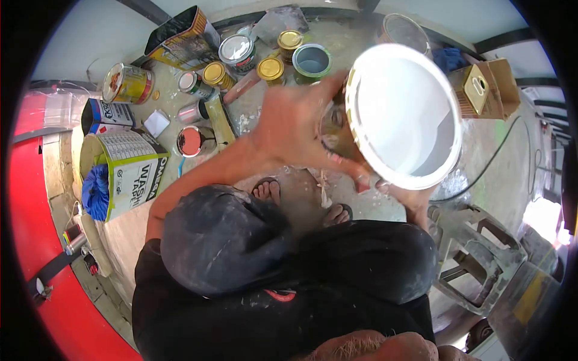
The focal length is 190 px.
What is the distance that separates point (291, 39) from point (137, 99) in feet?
2.092

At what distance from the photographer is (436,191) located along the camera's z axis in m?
0.631

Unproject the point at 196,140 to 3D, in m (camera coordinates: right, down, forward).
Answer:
(-0.291, -0.141, 0.487)

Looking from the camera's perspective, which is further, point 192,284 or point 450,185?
point 450,185

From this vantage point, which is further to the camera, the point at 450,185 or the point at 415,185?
the point at 450,185

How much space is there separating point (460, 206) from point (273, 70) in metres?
1.019

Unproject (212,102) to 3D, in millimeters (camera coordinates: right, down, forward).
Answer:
(-276, -290, 542)

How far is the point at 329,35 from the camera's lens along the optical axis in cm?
46.9

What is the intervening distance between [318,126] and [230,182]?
13.6cm

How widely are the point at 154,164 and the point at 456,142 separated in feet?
2.523

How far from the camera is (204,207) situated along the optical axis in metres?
0.175

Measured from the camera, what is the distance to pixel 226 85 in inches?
18.59

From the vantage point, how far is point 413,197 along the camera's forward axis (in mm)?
237

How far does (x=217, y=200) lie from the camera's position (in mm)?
190

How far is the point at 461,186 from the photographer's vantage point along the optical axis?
0.621 metres

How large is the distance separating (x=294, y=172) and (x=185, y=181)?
39.6 centimetres

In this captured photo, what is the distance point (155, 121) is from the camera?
0.529 m

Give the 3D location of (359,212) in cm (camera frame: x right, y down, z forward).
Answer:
(24.7, 9.4, 65.4)

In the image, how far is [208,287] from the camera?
6.13 inches

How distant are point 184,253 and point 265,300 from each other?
118mm
